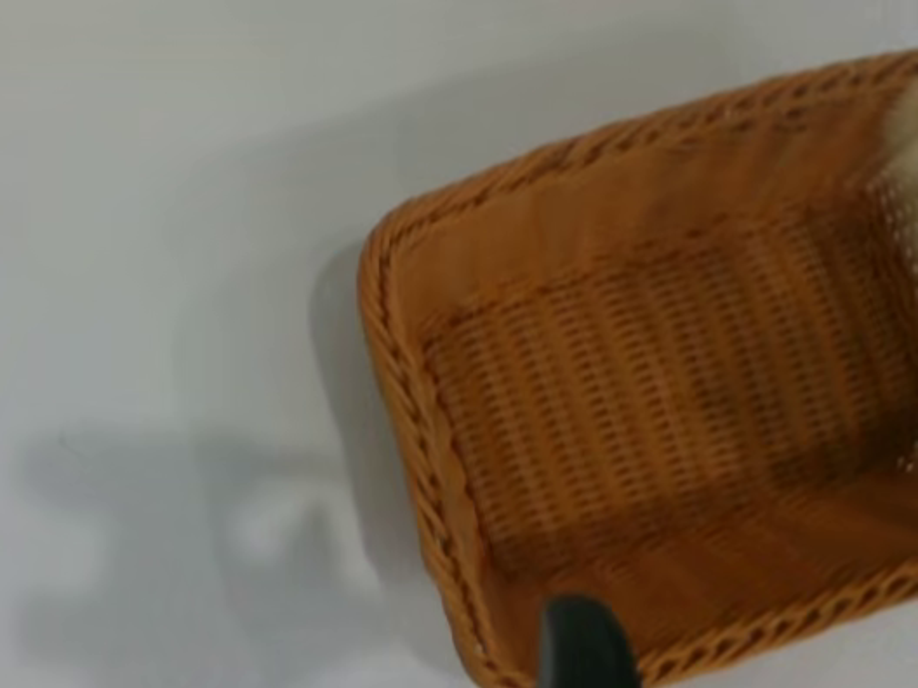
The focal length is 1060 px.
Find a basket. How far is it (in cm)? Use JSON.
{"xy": [642, 384], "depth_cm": 48.4}
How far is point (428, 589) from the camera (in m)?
0.48
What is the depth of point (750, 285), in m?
0.49
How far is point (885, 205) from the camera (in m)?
0.50
